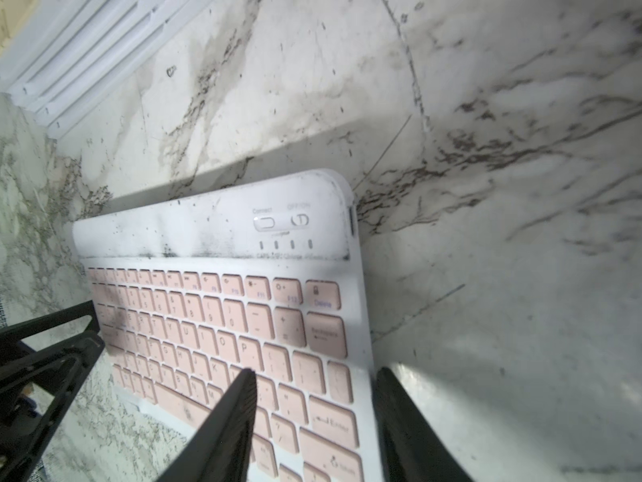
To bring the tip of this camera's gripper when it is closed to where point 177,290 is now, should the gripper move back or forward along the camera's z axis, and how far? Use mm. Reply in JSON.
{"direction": "forward", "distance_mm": 44}

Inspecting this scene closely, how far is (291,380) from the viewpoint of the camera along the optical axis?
10.9 cm

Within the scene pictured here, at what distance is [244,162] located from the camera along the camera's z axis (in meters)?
0.13

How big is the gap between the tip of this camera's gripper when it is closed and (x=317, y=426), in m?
0.02

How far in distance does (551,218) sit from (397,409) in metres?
0.06

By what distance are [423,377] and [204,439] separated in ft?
0.25

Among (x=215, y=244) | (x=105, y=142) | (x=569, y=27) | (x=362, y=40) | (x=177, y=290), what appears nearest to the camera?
(x=569, y=27)

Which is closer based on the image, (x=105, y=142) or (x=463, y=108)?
(x=463, y=108)

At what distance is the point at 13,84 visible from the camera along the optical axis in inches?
7.63

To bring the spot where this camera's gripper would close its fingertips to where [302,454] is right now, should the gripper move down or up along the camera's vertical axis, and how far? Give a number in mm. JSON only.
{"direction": "down", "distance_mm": 33}

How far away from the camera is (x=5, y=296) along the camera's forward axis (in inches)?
18.47

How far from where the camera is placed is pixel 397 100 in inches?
3.54

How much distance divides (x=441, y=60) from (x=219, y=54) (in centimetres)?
10.2

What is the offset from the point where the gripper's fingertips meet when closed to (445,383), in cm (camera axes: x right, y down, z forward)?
(4.5, -0.2, 0.1)

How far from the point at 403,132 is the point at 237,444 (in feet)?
0.34

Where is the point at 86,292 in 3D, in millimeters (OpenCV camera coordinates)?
(-234, 47, 263)

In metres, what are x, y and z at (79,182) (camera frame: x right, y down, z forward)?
(-0.217, -0.049, 0.234)

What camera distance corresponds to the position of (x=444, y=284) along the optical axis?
9.2cm

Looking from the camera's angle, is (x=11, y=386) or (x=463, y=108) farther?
(x=11, y=386)

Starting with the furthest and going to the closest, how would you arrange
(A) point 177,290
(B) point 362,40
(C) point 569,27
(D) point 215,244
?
1. (A) point 177,290
2. (D) point 215,244
3. (B) point 362,40
4. (C) point 569,27

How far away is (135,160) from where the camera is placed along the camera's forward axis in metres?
0.18

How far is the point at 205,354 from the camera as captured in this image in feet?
0.45

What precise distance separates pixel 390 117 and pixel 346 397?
0.09 m

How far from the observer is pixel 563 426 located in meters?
0.08

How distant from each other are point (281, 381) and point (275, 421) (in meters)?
0.02

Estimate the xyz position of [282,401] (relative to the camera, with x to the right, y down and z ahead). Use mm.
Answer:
(-16, 62, 113)
